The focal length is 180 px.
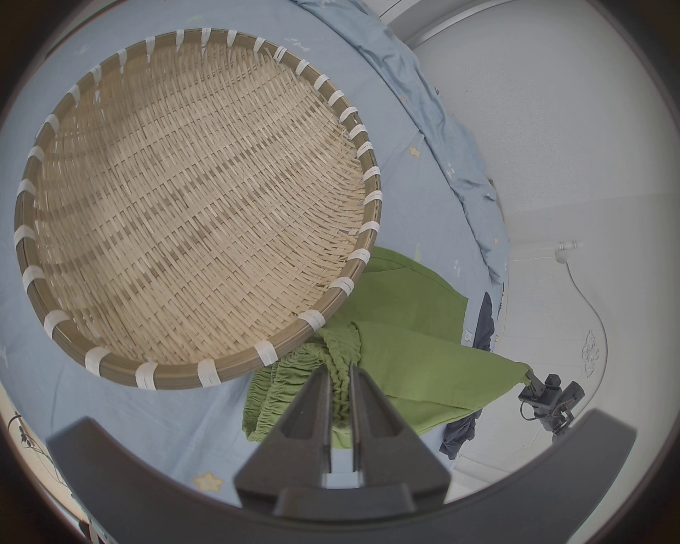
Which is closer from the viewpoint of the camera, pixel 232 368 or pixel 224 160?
pixel 232 368

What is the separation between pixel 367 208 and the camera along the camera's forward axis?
145 mm

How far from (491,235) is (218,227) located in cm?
81.0

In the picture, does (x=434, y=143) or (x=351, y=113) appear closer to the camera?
(x=351, y=113)

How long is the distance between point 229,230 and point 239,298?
0.063 metres

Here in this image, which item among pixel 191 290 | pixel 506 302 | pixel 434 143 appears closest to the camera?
pixel 191 290

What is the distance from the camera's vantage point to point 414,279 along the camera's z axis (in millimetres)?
279

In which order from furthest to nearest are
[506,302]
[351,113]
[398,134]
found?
[506,302] → [398,134] → [351,113]

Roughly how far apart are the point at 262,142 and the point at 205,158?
0.206 ft

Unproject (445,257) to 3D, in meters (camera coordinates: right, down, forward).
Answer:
(0.243, -0.035, 0.388)

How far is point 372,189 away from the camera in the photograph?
146 mm

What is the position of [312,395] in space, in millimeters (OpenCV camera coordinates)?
(-11, 51, 67)

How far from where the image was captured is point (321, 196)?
173 millimetres

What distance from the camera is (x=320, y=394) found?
6.9 cm

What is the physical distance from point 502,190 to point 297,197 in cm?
180.0

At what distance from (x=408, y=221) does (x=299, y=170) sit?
0.207m

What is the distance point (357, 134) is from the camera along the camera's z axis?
0.483 feet

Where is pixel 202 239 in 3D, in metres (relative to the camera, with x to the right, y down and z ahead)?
(-0.113, -0.027, 0.129)

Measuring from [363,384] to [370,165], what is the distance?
0.536 feet

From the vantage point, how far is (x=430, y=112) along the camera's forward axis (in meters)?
0.366

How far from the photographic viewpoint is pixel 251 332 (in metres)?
0.110

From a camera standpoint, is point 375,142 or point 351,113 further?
point 375,142

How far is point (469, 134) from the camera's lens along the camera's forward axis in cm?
50.4
